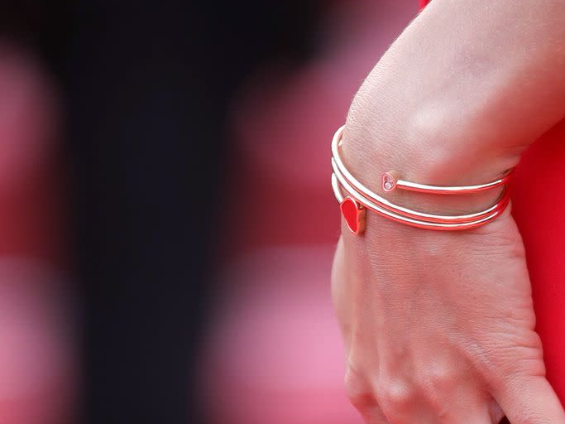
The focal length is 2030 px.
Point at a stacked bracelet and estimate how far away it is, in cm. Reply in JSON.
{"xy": [388, 209], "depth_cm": 68.5}
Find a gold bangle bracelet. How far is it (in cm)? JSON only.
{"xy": [390, 212], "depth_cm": 68.4}
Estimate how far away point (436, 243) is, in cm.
68.4
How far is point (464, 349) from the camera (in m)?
0.697
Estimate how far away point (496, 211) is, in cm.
68.7
